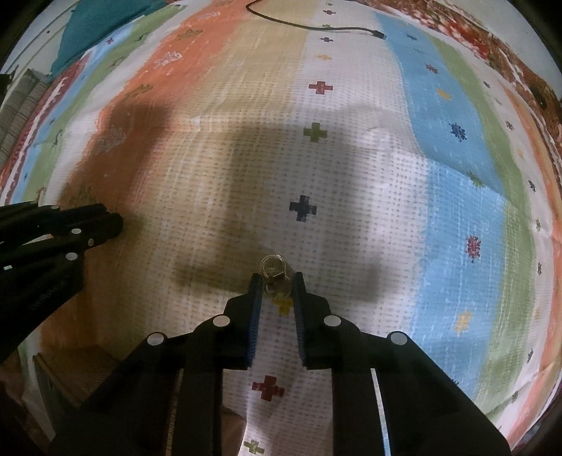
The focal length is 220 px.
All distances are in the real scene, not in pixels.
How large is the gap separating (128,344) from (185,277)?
0.239ft

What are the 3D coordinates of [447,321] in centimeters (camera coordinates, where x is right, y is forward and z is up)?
(11.7, 10.8, -6.4)

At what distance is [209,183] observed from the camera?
0.444ft

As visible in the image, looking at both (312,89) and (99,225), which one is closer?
(99,225)

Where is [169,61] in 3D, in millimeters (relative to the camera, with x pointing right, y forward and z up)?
(-132, 172, 200)

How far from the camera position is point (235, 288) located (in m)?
0.120

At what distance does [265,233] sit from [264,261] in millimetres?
17

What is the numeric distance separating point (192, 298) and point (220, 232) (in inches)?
1.74

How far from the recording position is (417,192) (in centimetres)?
12.6

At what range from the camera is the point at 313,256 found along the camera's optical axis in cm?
12.2

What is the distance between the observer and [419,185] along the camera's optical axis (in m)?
0.127

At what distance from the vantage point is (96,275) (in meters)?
0.118

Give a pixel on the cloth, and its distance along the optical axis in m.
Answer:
[351,175], 0.131 m

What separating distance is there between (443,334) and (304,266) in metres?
0.115

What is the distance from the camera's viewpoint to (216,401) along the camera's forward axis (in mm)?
44

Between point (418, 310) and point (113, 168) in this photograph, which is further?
point (113, 168)

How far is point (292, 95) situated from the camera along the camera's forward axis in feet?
0.492

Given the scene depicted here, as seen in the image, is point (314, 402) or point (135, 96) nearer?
point (314, 402)
